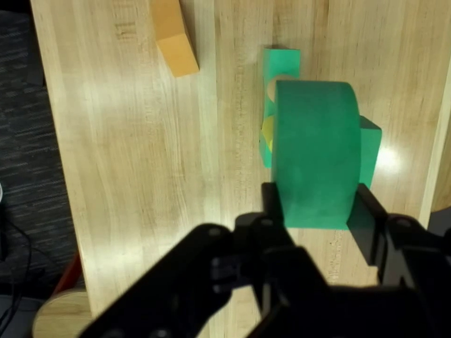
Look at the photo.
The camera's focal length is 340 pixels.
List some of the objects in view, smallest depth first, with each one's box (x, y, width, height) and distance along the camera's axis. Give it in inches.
- green rectangular block: [259, 48, 41, 120]; 17.0 in
- yellow block: [262, 115, 12, 37]; 17.0 in
- orange block: [151, 0, 48, 77]; 17.0 in
- round wooden stool: [32, 290, 60, 48]; 38.8 in

